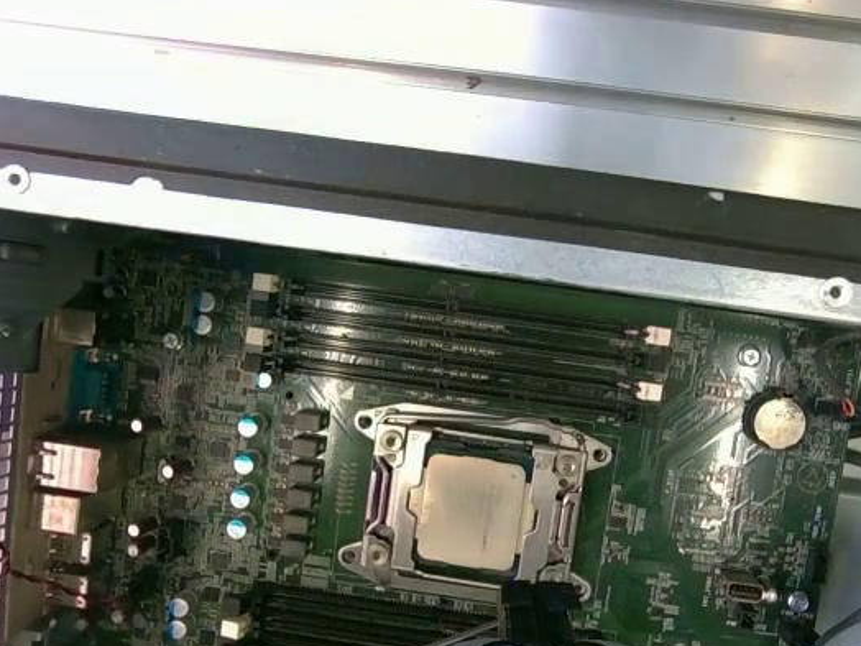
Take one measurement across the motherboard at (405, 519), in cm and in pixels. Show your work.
Actual size ≈ 30.1 cm
Endpoints: (46, 479), (825, 567)
Apparent size = √((825 - 46)² + (567 - 479)²) = 784 px
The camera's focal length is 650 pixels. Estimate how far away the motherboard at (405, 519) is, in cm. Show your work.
Depth = focal length × actual size / apparent size = 650 × 30.1 / 784 = 25.0 cm
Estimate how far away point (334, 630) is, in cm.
26.7
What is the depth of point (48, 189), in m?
0.111
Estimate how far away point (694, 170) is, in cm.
28.1
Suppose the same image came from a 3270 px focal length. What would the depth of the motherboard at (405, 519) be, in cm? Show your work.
Depth = focal length × actual size / apparent size = 3270 × 30.1 / 784 = 125.5 cm
